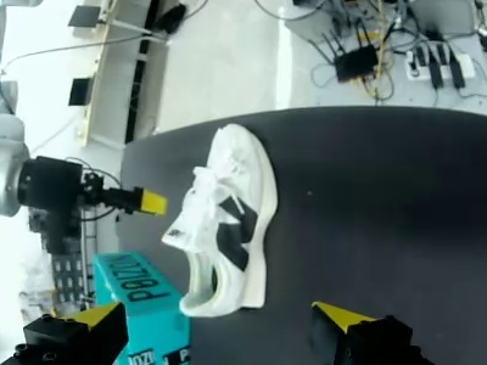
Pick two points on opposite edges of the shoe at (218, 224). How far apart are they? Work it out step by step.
Physical span ≈ 27.9 cm
Opposite edges: (207, 315), (232, 125)
Span in the image = √((232 − 207)² + (315 − 125)²) = 192 px
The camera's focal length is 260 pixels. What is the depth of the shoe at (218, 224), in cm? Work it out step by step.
Depth = focal length × physical span / span in the image = 260 × 27.9 / 192 = 37.8 cm
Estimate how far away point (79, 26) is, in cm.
205.9
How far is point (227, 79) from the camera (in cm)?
165.5
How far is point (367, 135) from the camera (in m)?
0.249
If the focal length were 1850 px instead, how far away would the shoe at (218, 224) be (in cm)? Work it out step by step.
Depth = focal length × physical span / span in the image = 1850 × 27.9 / 192 = 268.8 cm
